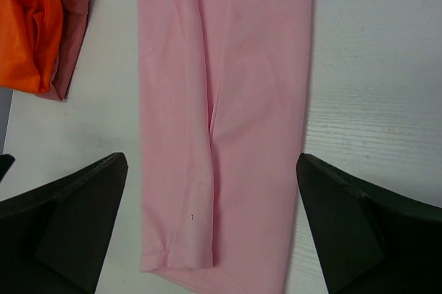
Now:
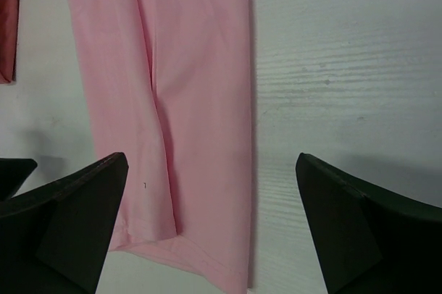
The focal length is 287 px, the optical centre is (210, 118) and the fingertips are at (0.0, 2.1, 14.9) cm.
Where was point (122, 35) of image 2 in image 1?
[187, 85]
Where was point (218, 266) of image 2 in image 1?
out of view
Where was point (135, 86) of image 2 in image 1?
[193, 130]
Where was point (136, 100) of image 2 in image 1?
[192, 141]
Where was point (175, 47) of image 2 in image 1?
[236, 104]
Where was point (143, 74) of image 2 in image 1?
[202, 120]
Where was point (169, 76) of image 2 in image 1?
[227, 127]
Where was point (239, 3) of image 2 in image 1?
[299, 80]
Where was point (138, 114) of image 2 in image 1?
[192, 154]
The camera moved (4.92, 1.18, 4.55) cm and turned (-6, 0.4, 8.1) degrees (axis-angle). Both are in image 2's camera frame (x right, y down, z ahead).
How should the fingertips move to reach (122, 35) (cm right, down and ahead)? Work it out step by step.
In image 1: (187, 85)
Lens distortion: small
With the camera's turn undone = (187, 85) rotated by (6, -0.4, -8.1) degrees = (178, 58)
Parallax in x = 178 − 122 = 56 px
Pixels from centre = 178 − 210 = -32 px
Depth = (focal length × move right − pixels from centre × move ahead) ÷ parallax = (287 × 4.92 − (-32) × 4.55) ÷ 56 = (1412.04 − (-145.6)) ÷ 56 = 1557.64 ÷ 56 = 27.8 cm
Right of the camera ≈ -8.7 cm
Down from the camera ≈ -8.2 cm
From the fingertips = (right, down, depth) − fingertips = (-8.7, -8.2, 27.8) − (0.0, 2.1, 14.9) = (-8.7, -10.3, 12.9) cm
Is that point where the fingertips would close? no
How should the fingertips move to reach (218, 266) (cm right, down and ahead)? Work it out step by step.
In image 1: out of view, so can't triangulate
Depth by eye ≈ 23.0 cm
Right of the camera = (x − centre x) × depth ÷ focal length = (218 − 210) × 23.0 ÷ 287 = 0.6 cm
Down from the camera = (y − centre y) × depth ÷ focal length = (266 − 118) × 23.0 ÷ 287 = 11.9 cm
From the fingertips = (right, down, depth) − fingertips = (0.6, 11.9, 23.0) − (0.0, 2.1, 14.9) = (0.6, 9.8, 8.1) cm
Is that point where the fingertips would close? no
